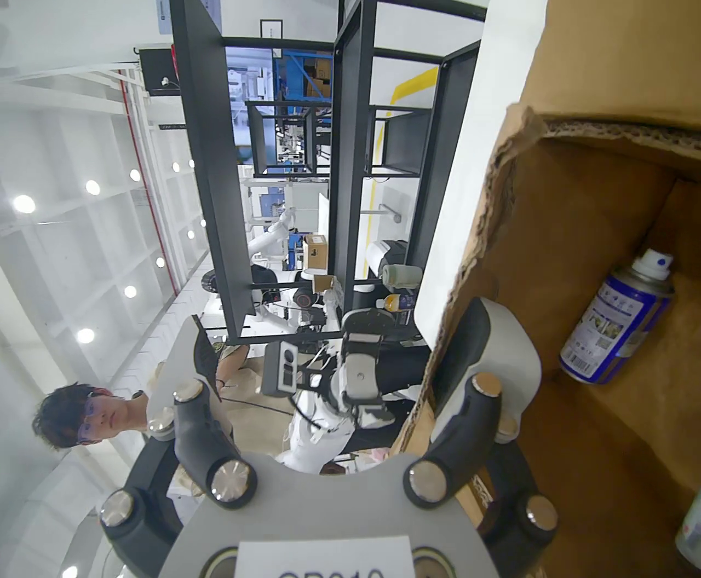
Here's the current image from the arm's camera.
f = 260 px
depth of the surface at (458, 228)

Roughly 46.3 cm from the viewpoint.

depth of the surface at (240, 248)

Roughly 83.5 cm from the viewpoint.

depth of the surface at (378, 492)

Roughly 6.0 cm from the viewpoint.

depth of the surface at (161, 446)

Roughly 7.6 cm from the viewpoint.

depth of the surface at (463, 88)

Roughly 71.9 cm from the viewpoint.

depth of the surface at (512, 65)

Roughly 31.3 cm from the viewpoint.

